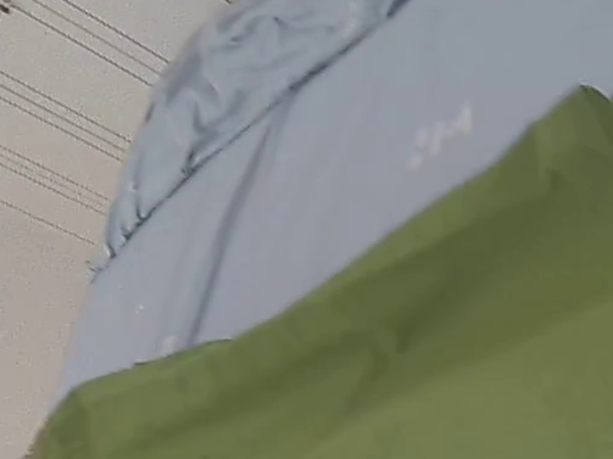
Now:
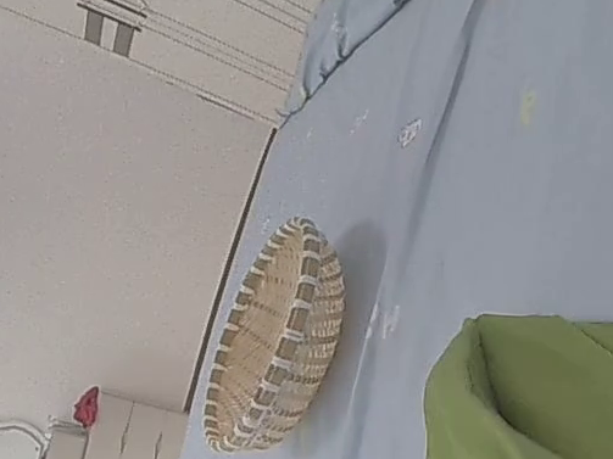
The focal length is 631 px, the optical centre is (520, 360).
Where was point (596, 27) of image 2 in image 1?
[321, 273]
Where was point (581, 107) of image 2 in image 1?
hidden
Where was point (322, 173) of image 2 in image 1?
[105, 361]
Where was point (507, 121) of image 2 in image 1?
hidden
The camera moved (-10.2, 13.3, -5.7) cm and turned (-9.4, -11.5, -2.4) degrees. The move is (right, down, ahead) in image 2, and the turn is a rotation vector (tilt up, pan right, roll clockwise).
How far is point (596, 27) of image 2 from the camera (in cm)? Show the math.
In image 1: (321, 273)
Lens distortion: too large to triangulate
Depth ≈ 45.2 cm
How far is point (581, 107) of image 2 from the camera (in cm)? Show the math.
In image 1: hidden, so can't triangulate
Depth ≈ 43.7 cm
